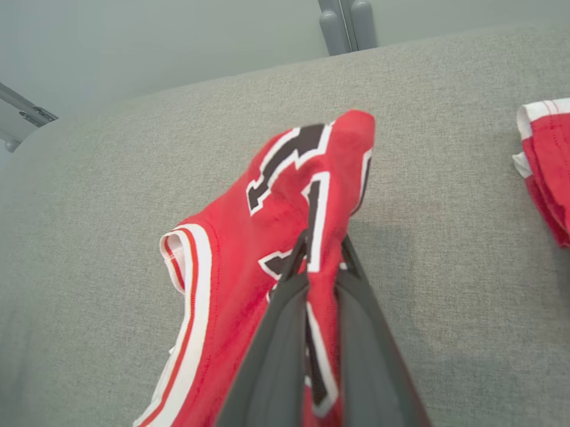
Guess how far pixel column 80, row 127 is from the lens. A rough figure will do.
47 cm
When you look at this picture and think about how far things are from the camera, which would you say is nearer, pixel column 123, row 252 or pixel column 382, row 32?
pixel column 123, row 252
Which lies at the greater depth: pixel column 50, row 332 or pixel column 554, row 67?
pixel column 50, row 332
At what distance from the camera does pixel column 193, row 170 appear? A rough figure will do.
31 cm
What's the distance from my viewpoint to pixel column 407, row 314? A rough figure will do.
18 cm
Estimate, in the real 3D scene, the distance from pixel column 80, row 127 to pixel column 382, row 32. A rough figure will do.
56 cm
